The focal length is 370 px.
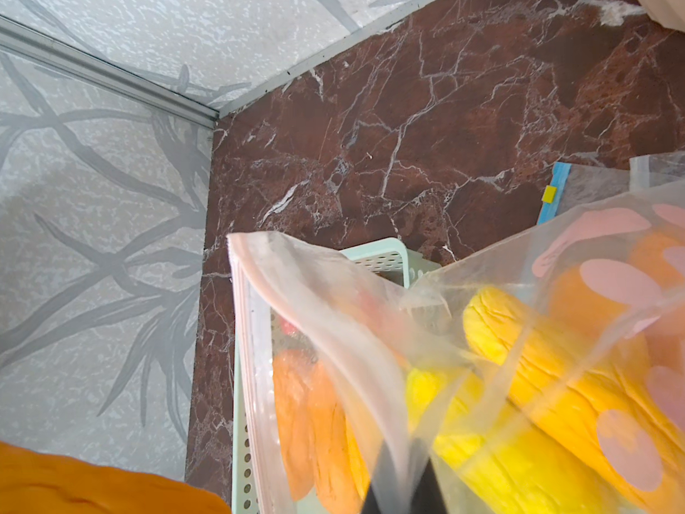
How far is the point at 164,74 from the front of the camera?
27.38 inches

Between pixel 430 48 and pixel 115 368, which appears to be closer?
pixel 430 48

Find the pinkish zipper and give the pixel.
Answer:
(238, 309)

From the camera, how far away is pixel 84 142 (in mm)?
674

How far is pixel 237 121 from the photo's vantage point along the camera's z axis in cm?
70.6

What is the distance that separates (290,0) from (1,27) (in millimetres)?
413

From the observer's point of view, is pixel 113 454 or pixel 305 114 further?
pixel 113 454

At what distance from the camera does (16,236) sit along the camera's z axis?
0.618 metres

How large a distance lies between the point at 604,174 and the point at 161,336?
734 millimetres

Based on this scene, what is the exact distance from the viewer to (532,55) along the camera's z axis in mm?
329

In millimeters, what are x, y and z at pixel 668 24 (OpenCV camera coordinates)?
(248, -165, 244)

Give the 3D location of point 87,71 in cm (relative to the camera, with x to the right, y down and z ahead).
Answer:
(-40.3, -28.0, 66.2)

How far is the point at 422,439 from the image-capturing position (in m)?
0.089

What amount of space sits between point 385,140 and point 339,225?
4.60 inches

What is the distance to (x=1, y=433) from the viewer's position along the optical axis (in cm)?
60.3

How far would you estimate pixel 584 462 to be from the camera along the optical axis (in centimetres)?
14.9

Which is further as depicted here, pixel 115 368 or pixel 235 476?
pixel 115 368

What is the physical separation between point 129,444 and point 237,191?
1.421 ft
